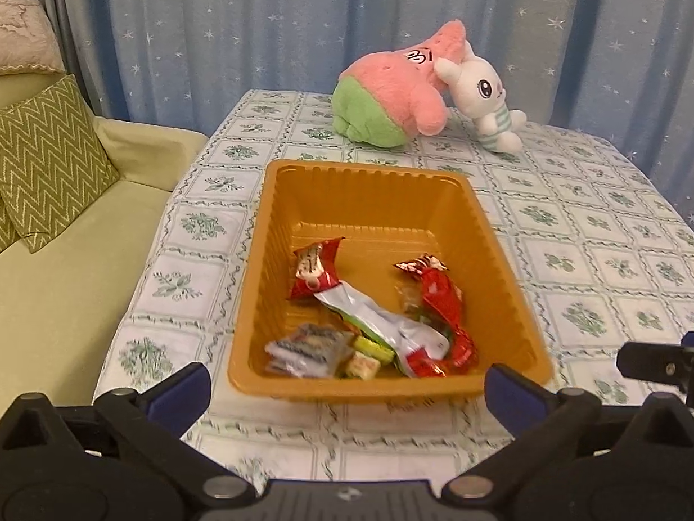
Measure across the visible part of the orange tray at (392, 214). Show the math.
Actual size ~ 21.5 cm
Edges: (244, 277), (522, 292)
Size in the image = sqrt((522 - 244)**2 + (292 - 277)**2) = 278 px
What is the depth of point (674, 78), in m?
0.70
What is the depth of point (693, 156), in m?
0.76
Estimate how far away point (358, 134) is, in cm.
58.4
